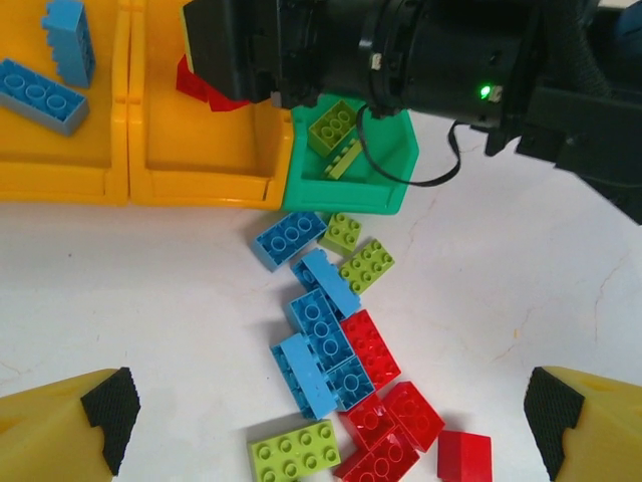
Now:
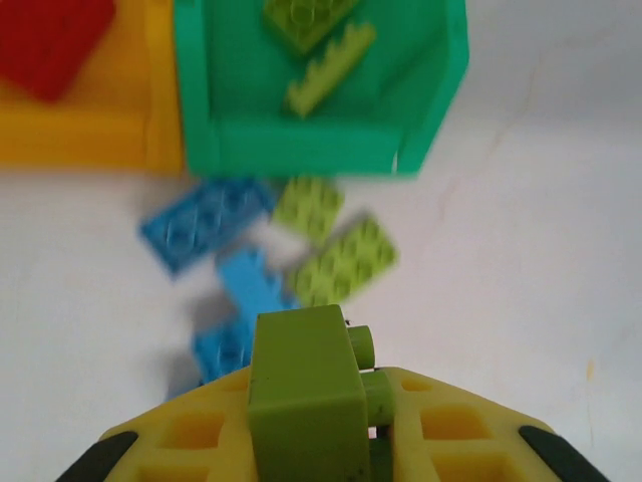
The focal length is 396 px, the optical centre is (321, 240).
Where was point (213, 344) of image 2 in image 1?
[302, 305]
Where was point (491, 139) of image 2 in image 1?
[430, 198]
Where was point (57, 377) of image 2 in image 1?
[203, 335]
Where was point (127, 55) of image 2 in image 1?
[235, 154]
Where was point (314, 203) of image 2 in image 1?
[346, 227]
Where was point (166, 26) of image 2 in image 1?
[290, 133]
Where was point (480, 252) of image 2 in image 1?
[438, 261]
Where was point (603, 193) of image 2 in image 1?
[498, 228]
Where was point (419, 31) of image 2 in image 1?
[391, 139]
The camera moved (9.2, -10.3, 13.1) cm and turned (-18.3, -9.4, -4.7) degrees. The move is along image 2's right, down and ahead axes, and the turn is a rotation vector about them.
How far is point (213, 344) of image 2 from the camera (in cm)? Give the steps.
In image 1: (302, 305)
Lens distortion: small
Without the rotation = (302, 305) rotated by (18.3, 9.4, 4.7) degrees = (368, 178)
Parallax in y = 178 - 344 = -166 px
Pixels from centre = 178 - 240 = -62 px
Depth = (focal length * move down - pixels from centre * move ahead) / parallax = (396 * (-10.3) - (-62) * 13.1) / (-166) = (-4078.8 - (-812.2)) / (-166) = -3266.6 / (-166) = 19.7 cm
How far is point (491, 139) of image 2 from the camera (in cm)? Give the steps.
In image 1: (430, 198)
Lens distortion: small
Without the rotation = (430, 198) rotated by (18.3, 9.4, 4.7) degrees = (528, 67)
Parallax in y = 67 - 139 = -72 px
Pixels from centre = 67 - 240 = -173 px
Depth = (focal length * move down - pixels from centre * move ahead) / parallax = (396 * (-10.3) - (-173) * 13.1) / (-72) = (-4078.8 - (-2266.3)) / (-72) = -1812.5 / (-72) = 25.2 cm
